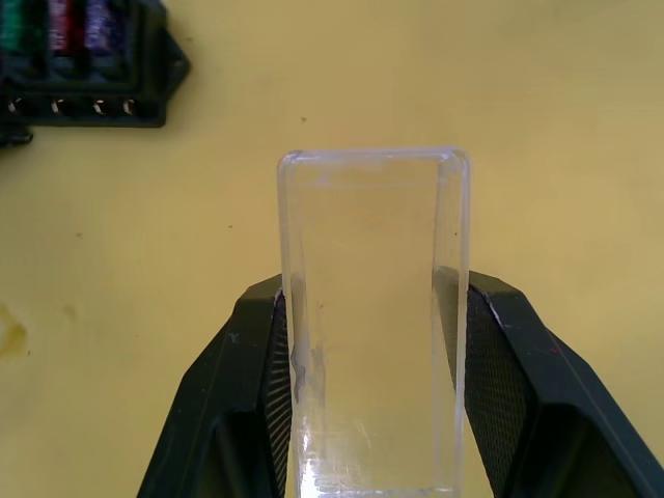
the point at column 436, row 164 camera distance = 0.09 m
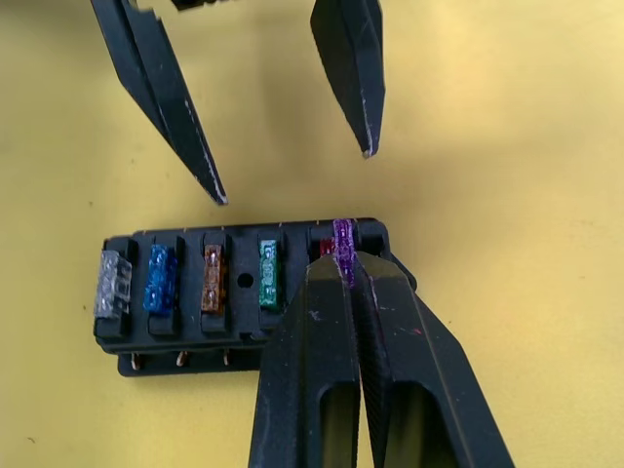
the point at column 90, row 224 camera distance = 0.16 m
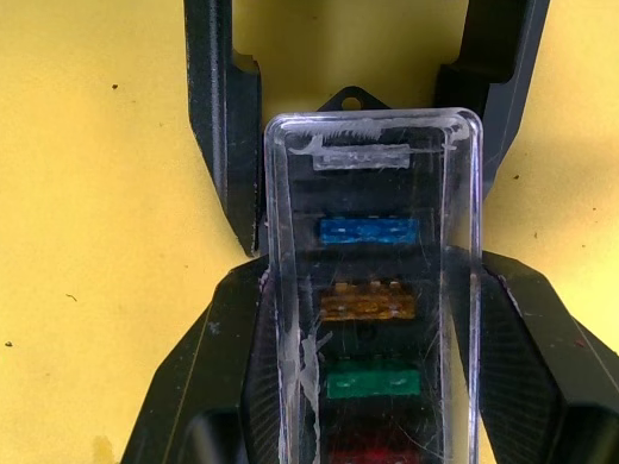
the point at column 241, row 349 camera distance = 0.07 m
